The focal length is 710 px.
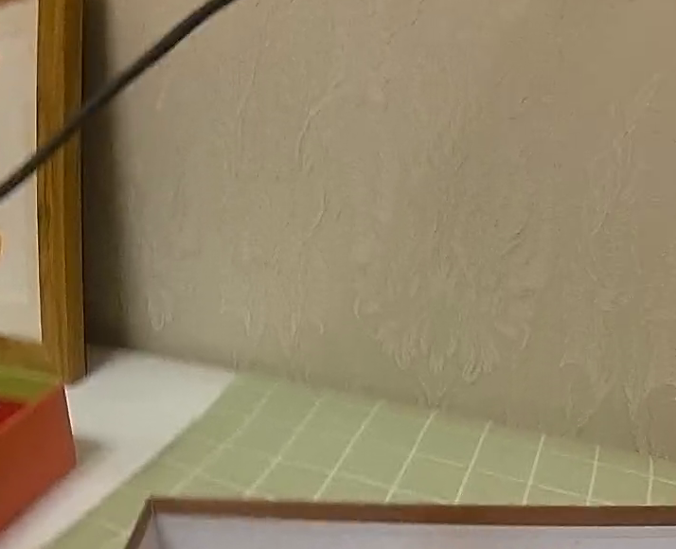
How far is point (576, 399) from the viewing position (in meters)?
0.460

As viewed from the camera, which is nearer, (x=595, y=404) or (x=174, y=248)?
(x=595, y=404)

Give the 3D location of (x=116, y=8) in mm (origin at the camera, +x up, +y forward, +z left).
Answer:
(214, 506, 159)

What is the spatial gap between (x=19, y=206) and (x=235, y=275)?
0.178 m

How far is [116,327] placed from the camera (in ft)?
1.936

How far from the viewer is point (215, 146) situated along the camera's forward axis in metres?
0.510

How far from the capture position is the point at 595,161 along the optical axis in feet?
1.375

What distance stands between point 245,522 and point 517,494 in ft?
0.533

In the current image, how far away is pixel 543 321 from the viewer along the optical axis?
456 mm

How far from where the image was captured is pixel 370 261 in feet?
1.617

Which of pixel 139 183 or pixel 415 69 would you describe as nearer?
pixel 415 69

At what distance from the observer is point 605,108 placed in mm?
407

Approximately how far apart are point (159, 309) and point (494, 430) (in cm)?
28.8

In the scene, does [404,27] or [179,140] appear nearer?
[404,27]

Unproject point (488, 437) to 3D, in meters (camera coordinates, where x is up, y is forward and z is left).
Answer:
(-0.099, 0.432, -0.097)

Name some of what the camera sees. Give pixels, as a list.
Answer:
- black cable (206,11)

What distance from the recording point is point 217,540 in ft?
0.993

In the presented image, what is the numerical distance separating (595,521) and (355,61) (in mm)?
314
